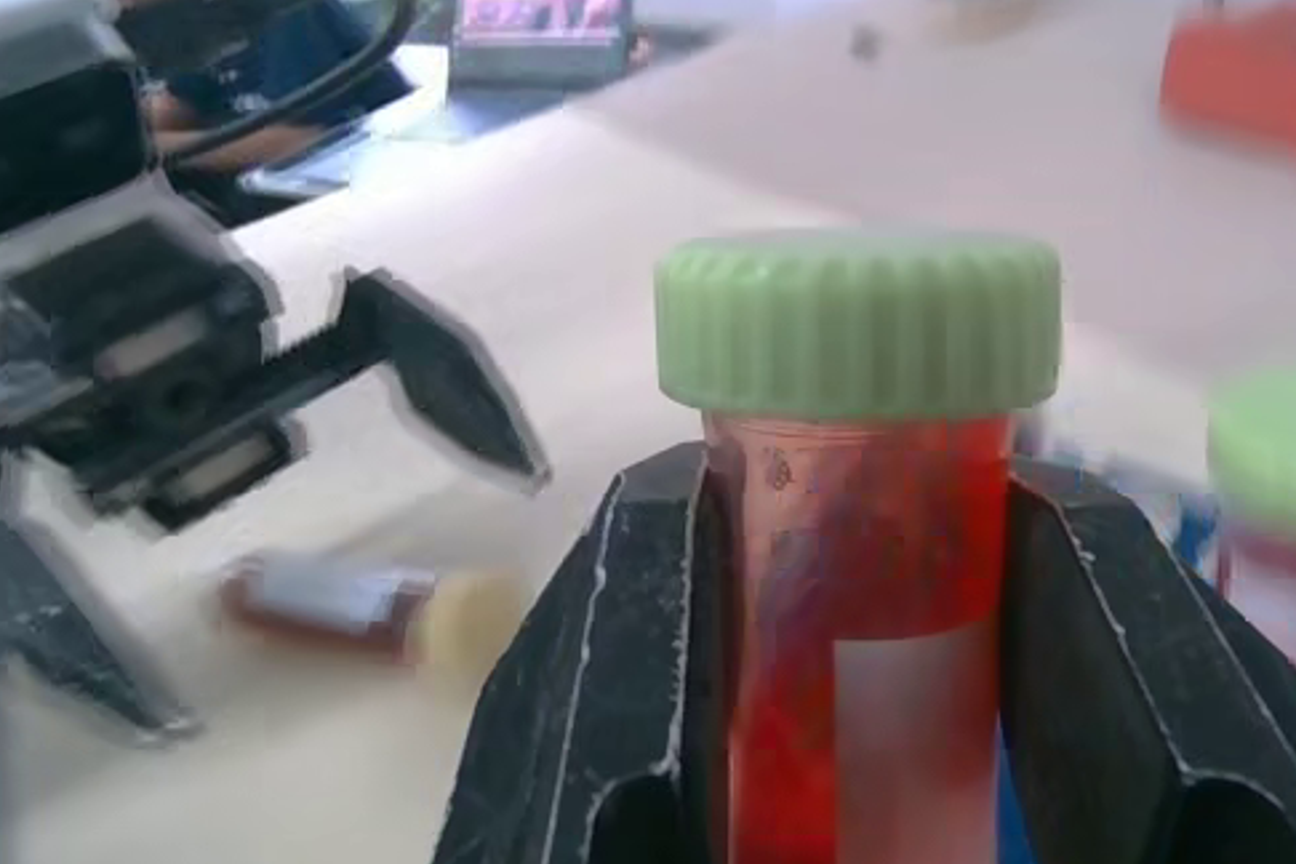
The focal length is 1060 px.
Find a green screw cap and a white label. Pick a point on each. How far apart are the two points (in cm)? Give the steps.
Green screw cap: pixel (825, 326), depth ~ 7.5 cm
White label: pixel (1289, 606), depth ~ 18.6 cm
Gap in the image plane ~ 10.0 cm
Depth gap = 18.6 - 7.5 = 11.1 cm
Total distance = sqrt(gap in the image plane**2 + depth gap**2) = sqrt(10.0**2 + 11.1**2) = 14.9 cm
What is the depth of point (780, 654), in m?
0.085
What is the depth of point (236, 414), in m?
0.238
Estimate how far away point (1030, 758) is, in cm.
8.3
